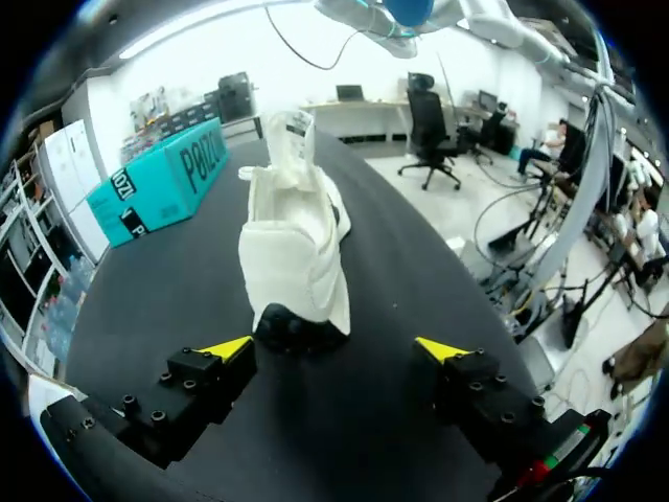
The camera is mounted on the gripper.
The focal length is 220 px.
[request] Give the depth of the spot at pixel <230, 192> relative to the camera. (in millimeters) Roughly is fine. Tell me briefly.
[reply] About 434 mm.
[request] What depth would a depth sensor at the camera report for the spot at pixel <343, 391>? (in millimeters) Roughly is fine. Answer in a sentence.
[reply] The depth is 157 mm.
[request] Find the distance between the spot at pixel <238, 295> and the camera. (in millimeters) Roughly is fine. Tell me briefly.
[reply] About 233 mm from the camera.
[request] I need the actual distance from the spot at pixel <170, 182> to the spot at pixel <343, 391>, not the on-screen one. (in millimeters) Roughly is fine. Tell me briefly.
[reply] Roughly 428 mm.
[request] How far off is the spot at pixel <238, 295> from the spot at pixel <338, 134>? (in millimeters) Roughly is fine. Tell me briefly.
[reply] Best guess: 3375 mm.
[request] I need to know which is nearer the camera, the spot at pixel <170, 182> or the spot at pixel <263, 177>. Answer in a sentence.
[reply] The spot at pixel <263, 177> is the nearer one.
